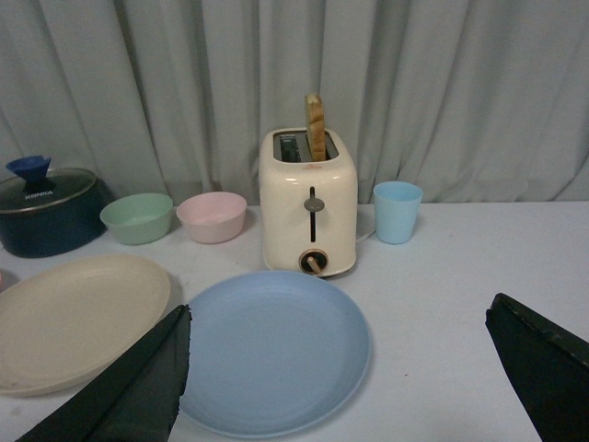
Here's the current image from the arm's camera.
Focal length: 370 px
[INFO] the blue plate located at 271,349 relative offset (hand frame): 0.04 meters to the left / 0.26 meters down / 0.21 meters forward
